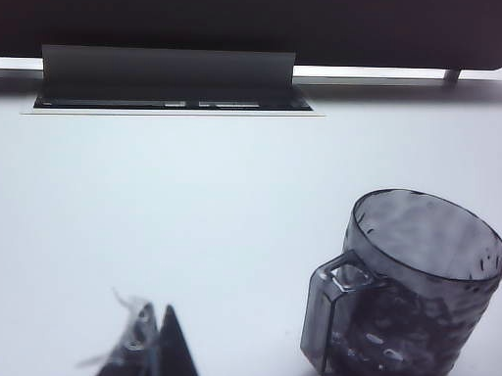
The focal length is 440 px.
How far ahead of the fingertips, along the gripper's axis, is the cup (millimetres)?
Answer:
89
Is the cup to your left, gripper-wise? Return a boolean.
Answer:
False
